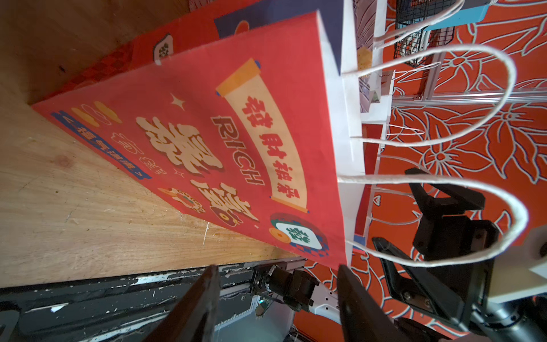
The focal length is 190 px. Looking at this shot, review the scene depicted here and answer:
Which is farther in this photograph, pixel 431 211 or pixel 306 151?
pixel 431 211

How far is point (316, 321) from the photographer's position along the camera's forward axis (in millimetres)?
778

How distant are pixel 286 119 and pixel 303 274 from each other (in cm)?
56.8

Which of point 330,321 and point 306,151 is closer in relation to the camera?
point 306,151

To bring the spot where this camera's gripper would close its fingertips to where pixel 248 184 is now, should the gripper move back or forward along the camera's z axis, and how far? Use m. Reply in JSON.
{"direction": "forward", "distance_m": 0.047}

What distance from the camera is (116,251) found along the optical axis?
249 mm

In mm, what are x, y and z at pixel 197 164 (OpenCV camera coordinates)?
(-62, -1, 151)

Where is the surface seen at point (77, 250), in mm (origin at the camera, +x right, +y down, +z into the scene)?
(-227, 91, 218)

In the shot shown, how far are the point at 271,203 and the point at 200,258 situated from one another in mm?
296

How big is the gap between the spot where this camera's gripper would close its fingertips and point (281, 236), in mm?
89

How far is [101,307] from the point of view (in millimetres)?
243

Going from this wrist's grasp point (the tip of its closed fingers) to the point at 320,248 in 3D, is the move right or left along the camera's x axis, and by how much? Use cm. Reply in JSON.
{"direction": "right", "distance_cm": 3.8}

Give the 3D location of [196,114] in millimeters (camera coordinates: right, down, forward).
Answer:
(-45, -26, 106)

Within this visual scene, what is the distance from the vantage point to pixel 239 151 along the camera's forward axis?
0.12 metres

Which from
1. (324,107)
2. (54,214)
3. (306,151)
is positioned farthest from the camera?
(54,214)

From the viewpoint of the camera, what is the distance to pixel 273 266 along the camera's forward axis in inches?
24.07

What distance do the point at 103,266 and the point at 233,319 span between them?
1.153 feet

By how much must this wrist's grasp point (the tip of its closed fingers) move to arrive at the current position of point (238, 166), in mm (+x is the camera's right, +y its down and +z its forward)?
(-26, -50, 35)

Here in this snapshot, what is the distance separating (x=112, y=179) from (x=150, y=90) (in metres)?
0.20

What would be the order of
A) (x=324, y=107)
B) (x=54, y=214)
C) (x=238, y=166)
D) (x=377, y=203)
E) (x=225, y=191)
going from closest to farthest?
(x=324, y=107) → (x=238, y=166) → (x=225, y=191) → (x=54, y=214) → (x=377, y=203)

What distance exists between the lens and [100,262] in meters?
0.24

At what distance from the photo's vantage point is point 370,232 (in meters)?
0.79

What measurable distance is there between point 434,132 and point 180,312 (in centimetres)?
102.2

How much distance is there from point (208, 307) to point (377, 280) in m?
0.84

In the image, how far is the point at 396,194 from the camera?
2.595 feet

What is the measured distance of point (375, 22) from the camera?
18.1 cm

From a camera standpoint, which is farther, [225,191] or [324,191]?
[225,191]
